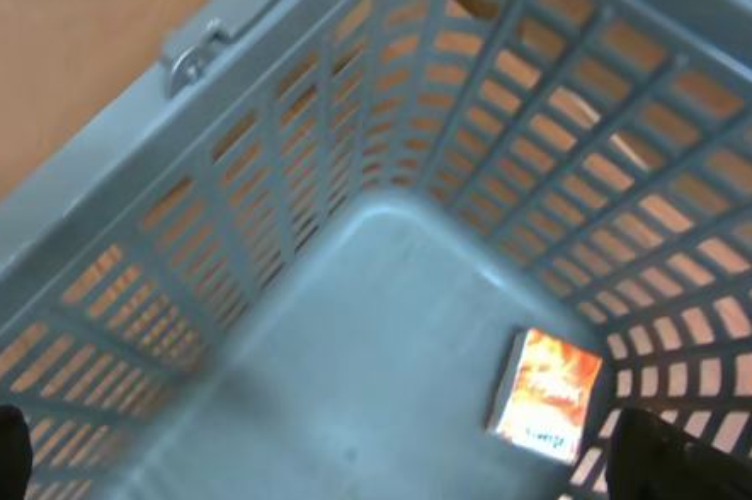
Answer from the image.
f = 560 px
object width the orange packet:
56 mm
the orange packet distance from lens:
365 mm
